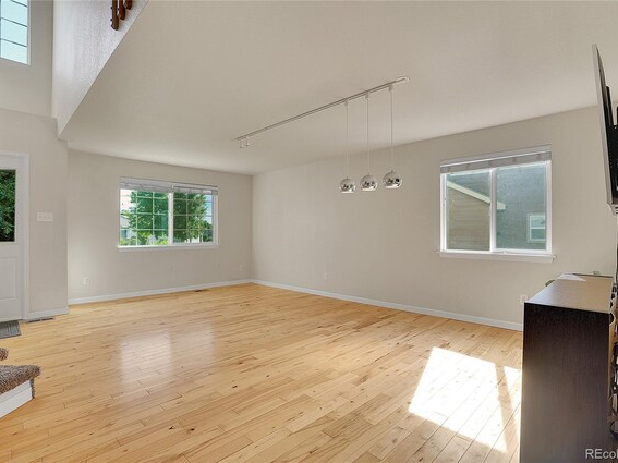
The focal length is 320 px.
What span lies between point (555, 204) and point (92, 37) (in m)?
5.20

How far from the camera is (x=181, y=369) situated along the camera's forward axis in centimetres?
292

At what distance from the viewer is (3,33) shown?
4780 mm

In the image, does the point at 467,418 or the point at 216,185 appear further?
the point at 216,185

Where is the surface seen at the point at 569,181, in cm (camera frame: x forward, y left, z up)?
(370, -295, 57)

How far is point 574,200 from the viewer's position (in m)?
3.67

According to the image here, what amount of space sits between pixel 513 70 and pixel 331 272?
167 inches

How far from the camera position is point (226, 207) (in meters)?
7.47

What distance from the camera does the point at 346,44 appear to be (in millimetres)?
2353

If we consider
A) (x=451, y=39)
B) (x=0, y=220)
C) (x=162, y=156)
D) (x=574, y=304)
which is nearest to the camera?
(x=574, y=304)

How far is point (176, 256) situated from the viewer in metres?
6.69

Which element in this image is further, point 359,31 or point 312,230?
point 312,230

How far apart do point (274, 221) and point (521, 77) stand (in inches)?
211

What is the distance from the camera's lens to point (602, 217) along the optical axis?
352cm

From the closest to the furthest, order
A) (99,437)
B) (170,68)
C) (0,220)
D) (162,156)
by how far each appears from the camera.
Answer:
(99,437) < (170,68) < (0,220) < (162,156)

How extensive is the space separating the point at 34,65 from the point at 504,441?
7319 mm

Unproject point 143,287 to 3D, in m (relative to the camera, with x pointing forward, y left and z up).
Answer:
(6.26, 3.20, -1.07)

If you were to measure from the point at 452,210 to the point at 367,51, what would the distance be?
9.73ft

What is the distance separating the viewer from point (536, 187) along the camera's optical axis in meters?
3.99

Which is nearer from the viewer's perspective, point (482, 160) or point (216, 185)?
point (482, 160)

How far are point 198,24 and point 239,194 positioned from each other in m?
5.66

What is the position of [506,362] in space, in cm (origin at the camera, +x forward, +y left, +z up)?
(310, -187, -124)

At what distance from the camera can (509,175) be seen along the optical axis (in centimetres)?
420
